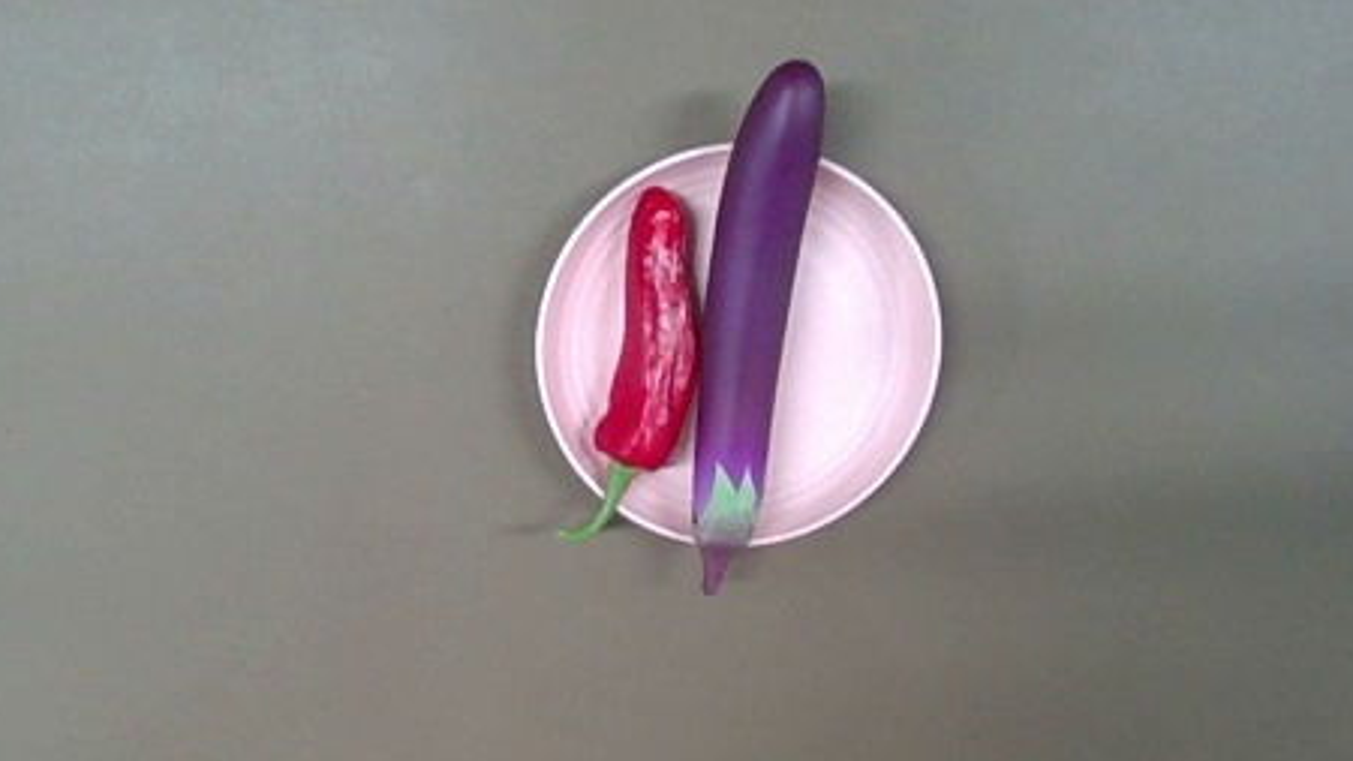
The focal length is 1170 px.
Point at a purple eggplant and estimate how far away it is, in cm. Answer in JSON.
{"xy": [777, 148], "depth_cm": 50.6}
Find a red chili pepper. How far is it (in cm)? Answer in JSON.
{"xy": [656, 374], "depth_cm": 56.3}
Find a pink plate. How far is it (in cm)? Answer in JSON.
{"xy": [864, 329], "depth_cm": 58.7}
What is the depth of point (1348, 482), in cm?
60.2
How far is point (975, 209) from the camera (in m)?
0.573
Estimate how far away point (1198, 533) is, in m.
0.614
